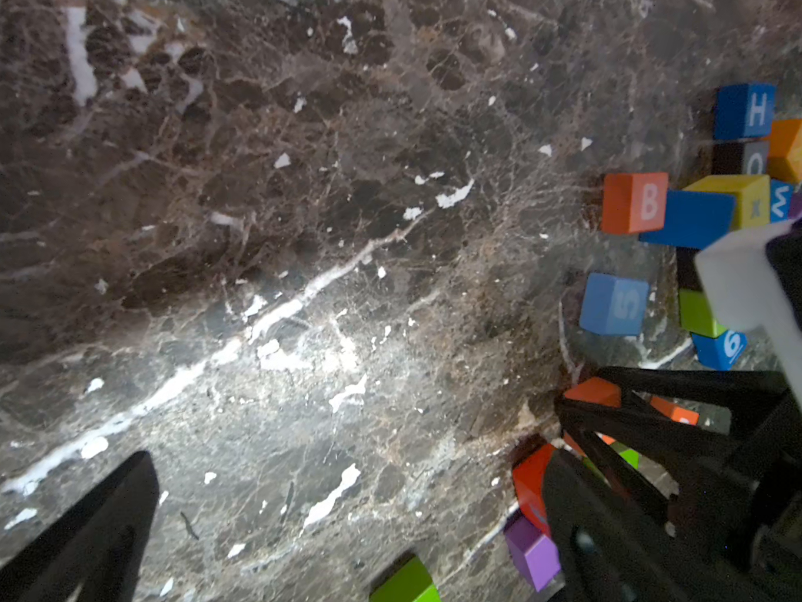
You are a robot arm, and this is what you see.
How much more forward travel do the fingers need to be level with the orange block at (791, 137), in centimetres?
20 cm
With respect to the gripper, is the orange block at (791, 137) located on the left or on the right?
right
